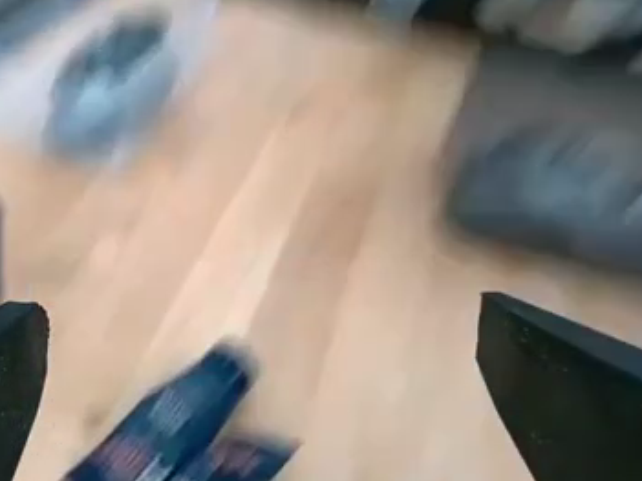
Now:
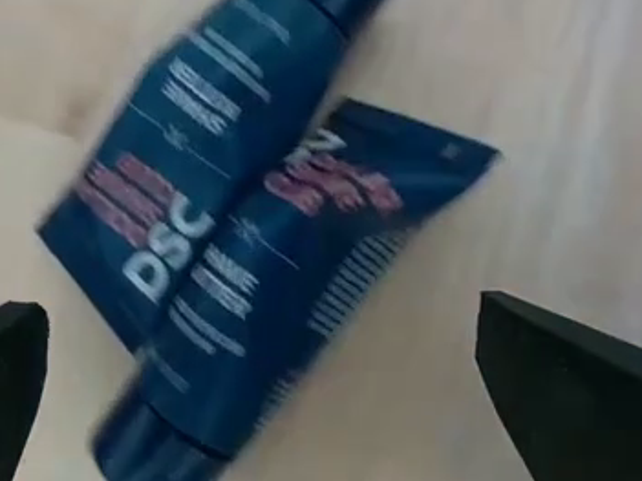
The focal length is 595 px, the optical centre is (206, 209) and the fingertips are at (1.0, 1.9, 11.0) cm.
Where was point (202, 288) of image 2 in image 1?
out of view
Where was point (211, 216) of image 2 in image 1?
[171, 466]
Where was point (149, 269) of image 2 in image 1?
out of view
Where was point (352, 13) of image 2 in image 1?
[242, 382]
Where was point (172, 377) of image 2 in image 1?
out of view
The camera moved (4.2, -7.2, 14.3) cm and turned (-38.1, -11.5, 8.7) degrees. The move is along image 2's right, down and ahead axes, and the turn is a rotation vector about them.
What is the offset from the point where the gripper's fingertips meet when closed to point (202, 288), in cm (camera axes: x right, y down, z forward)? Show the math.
Same point in image 1: out of view, so can't triangulate
Depth ≈ 11.7 cm
Right of the camera = (x − centre x) × depth ÷ focal length = (202 − 206) × 11.7 ÷ 595 = -0.1 cm
Down from the camera = (y − centre y) × depth ÷ focal length = (288 − 209) × 11.7 ÷ 595 = 1.6 cm
Offset = (right, down, depth) − fingertips = (-0.1, 1.6, 11.7) − (1.0, 1.9, 11.0) = (-1.1, -0.3, 0.7) cm
Between the fingers? maybe
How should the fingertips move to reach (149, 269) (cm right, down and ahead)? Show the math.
Same point in image 1: out of view, so can't triangulate
Depth ≈ 13.1 cm
Right of the camera = (x − centre x) × depth ÷ focal length = (149 − 206) × 13.1 ÷ 595 = -1.3 cm
Down from the camera = (y − centre y) × depth ÷ focal length = (269 − 209) × 13.1 ÷ 595 = 1.3 cm
Offset = (right, down, depth) − fingertips = (-1.3, 1.3, 13.1) − (1.0, 1.9, 11.0) = (-2.3, -0.6, 2.1) cm
Between the fingers? no
